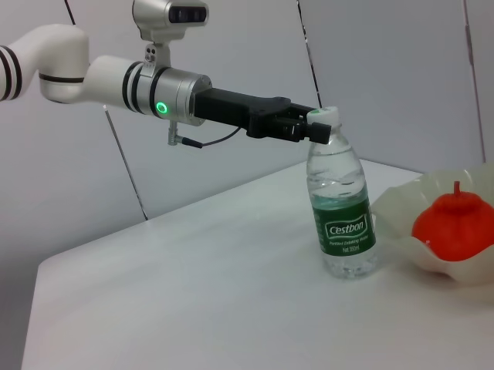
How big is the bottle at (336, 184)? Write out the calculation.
Real size ~ 18.8 cm
Opposite edges: (321, 108), (355, 278)
Size in the image = sqrt((355 - 321)**2 + (278 - 108)**2) = 173 px
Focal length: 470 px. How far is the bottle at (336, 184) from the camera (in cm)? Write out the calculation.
Distance = focal length * real size / size in the image = 470 * 18.8 / 173 = 51.1 cm
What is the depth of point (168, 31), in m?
0.488
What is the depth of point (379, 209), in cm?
52.5
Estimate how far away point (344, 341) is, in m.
0.418
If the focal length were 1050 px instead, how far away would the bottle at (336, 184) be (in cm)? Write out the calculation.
Distance = focal length * real size / size in the image = 1050 * 18.8 / 173 = 114.1 cm
